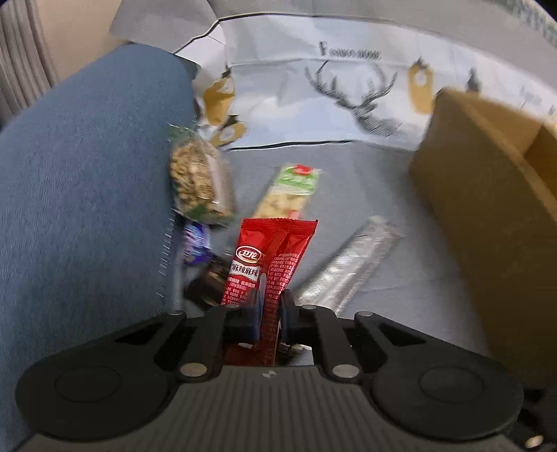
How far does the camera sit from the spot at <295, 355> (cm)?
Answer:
Its depth is about 16.9 cm.
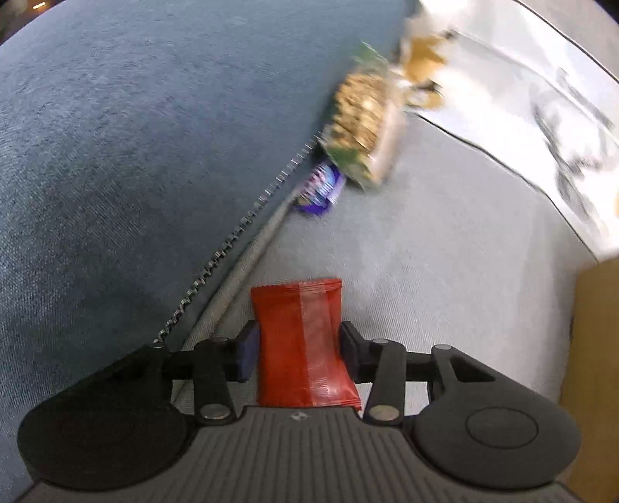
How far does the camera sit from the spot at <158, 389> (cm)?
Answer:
Its depth is about 6.5 cm.
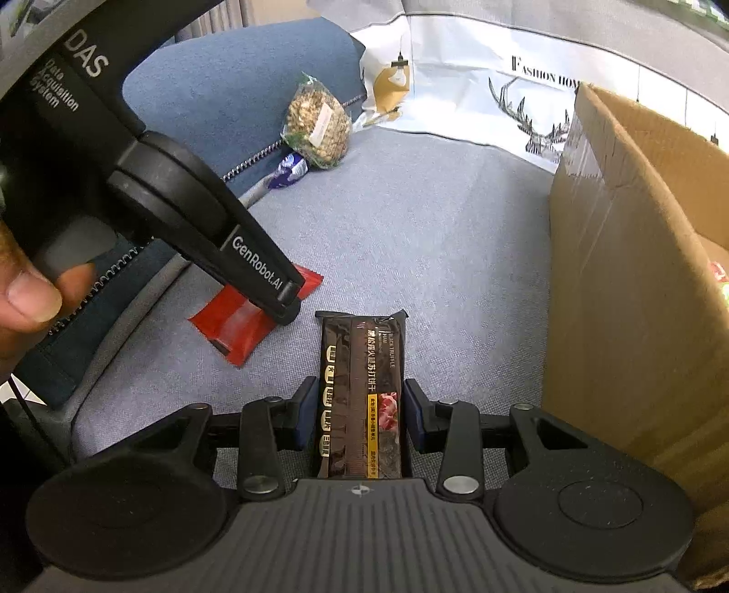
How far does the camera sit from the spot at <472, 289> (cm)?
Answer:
Its depth is about 22.0 cm.
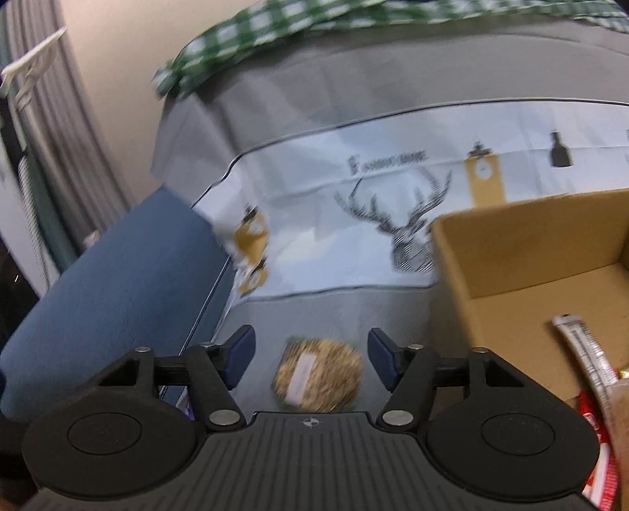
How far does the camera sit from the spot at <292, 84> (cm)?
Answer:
Its depth is about 40.8 cm.
